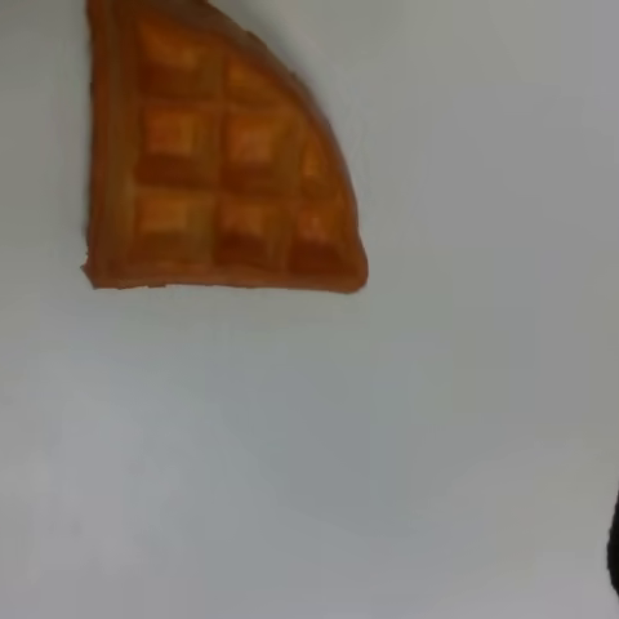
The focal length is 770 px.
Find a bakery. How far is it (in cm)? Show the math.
Position in the image: (221, 163)
Endpoints: (90, 144), (339, 147)
Apparent size = sqrt((339 - 90)^2 + (147 - 144)^2) = 249 px
Physical size: about 6.8 cm
Depth = focal length * physical size / apparent size = 770 * 6.8 / 249 = 21.0 cm
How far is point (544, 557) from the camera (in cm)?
31.2
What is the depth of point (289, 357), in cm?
26.2
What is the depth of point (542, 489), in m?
0.30
